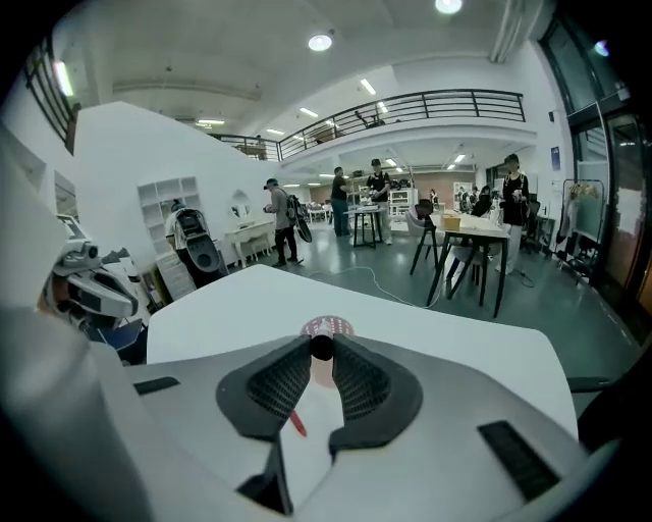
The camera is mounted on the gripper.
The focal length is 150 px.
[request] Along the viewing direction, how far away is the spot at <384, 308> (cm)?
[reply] Close to 39.1 centimeters.
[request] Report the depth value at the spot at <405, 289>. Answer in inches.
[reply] Roughly 63.7 inches from the viewpoint.
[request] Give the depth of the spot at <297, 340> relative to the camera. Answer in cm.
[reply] Its depth is about 9.6 centimeters.
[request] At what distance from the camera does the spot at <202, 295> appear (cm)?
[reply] 56.4 centimeters.
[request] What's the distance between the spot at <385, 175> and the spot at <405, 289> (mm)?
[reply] 2350 millimeters or so.
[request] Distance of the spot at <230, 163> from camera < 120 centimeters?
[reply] nope
